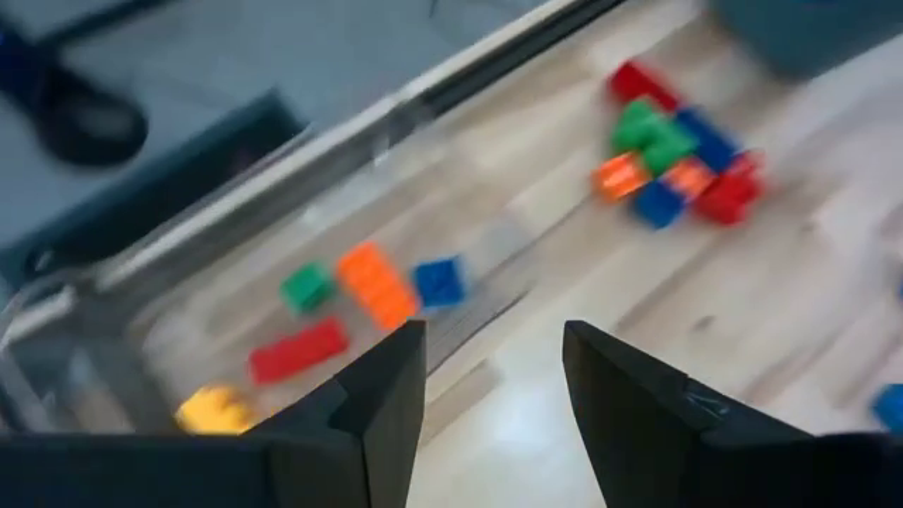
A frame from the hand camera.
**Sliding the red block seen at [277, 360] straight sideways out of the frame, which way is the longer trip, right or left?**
Right

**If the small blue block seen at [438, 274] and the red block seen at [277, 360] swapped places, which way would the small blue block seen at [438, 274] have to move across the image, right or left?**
Left

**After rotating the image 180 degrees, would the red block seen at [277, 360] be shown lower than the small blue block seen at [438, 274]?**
No

